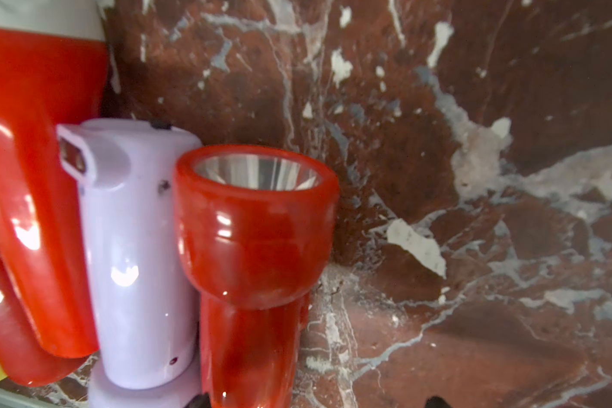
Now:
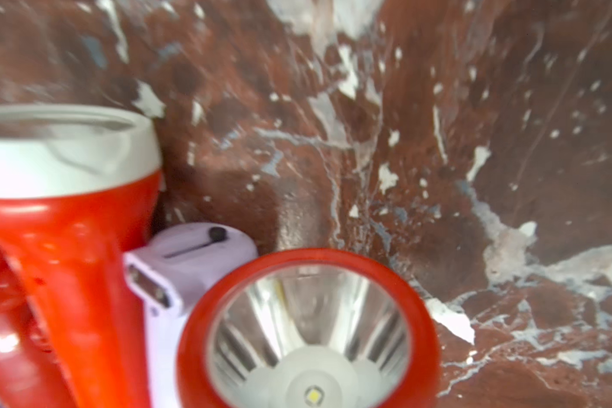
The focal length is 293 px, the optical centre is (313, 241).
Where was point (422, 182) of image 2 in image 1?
[379, 71]
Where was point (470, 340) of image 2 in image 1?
[442, 273]
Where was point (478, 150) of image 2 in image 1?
[439, 26]
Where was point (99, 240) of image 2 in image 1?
[24, 105]
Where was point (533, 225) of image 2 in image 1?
[506, 122]
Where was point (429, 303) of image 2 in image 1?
[393, 224]
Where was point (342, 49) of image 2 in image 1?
out of view
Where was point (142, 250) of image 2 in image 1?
[73, 125]
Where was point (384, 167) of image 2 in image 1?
[336, 53]
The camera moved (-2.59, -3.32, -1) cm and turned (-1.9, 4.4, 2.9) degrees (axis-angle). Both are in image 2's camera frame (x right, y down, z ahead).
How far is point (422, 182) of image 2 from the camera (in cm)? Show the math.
In image 1: (379, 71)
Lens distortion: small, but non-square pixels can throw off triangulation
Depth by eye ≈ 9.7 cm
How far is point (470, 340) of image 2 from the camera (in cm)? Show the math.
In image 1: (442, 273)
Lens distortion: small, but non-square pixels can throw off triangulation
Depth by eye ≈ 12.1 cm
